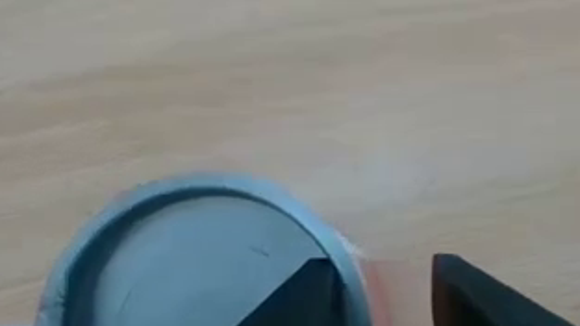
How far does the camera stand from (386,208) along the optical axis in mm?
163

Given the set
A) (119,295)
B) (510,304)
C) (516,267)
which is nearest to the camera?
(510,304)

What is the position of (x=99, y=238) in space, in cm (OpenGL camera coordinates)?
(-3.6, -1.4, -11.5)

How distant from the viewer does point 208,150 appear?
0.179 meters

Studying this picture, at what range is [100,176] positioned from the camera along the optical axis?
0.185m

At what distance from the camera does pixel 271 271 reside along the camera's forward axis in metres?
0.111

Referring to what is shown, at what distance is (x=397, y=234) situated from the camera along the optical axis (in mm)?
161

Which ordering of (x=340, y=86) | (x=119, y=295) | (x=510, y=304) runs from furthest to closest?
(x=340, y=86)
(x=119, y=295)
(x=510, y=304)

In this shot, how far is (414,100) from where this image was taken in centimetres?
16.7

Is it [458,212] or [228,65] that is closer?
[458,212]

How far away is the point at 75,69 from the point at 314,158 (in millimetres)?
84

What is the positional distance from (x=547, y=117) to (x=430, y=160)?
0.108ft

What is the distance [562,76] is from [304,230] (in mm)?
93

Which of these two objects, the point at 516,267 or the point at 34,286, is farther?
the point at 34,286

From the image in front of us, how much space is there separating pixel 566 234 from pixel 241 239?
89 millimetres

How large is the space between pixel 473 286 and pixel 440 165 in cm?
7.7

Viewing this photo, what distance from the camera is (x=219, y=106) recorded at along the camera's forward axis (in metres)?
0.181

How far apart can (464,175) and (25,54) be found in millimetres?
145

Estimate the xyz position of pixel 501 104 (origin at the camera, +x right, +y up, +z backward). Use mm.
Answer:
(58, 16, -161)

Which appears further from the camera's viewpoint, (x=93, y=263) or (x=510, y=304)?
(x=93, y=263)

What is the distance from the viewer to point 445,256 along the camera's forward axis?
0.347 ft

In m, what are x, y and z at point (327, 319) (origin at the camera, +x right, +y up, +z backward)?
(0.005, -0.022, -0.085)

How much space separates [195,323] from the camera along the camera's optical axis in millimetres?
113
